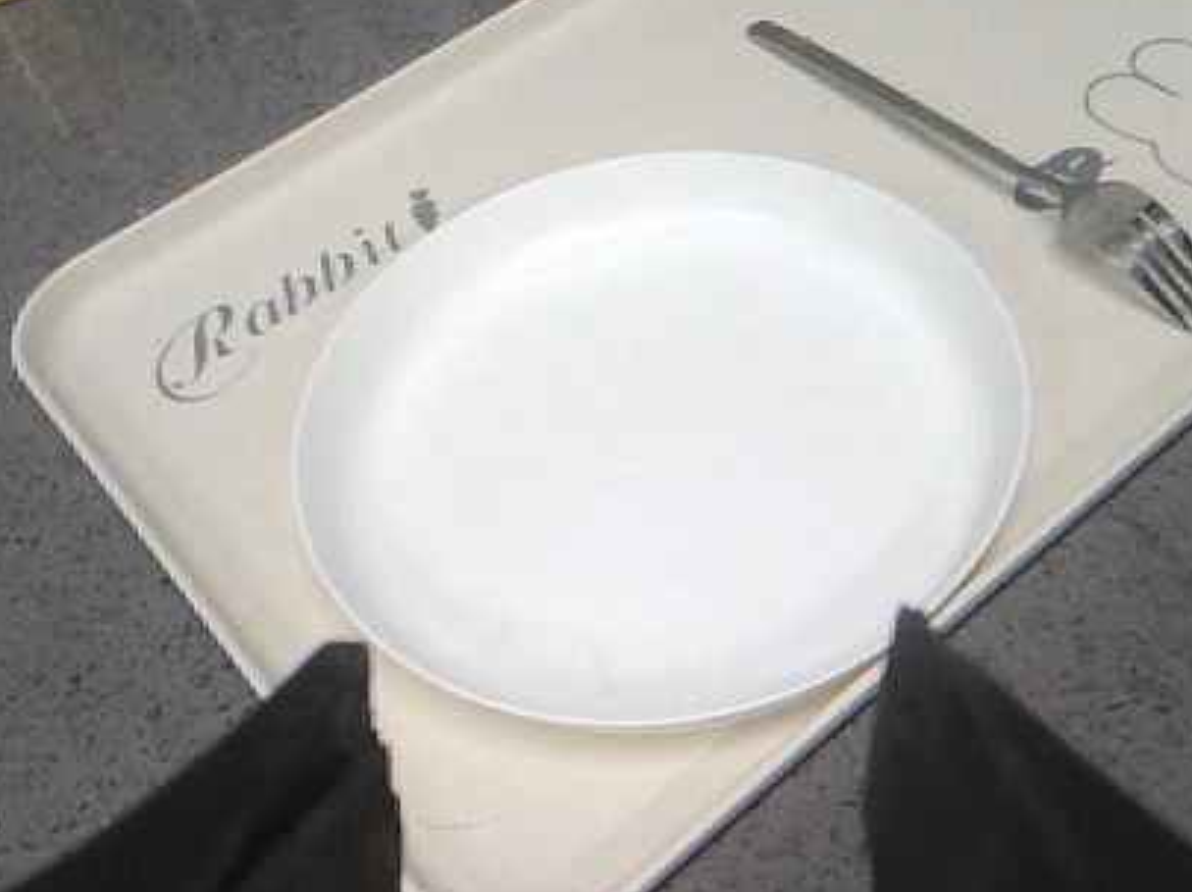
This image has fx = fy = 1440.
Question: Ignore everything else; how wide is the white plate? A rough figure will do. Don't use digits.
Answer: Eighteen centimetres.

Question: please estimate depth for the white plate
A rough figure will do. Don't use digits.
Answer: Thirty-eight centimetres.

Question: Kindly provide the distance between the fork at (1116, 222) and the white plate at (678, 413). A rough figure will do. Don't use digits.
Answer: Thirteen centimetres.

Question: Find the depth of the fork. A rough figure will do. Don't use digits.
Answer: Thirty-eight centimetres.

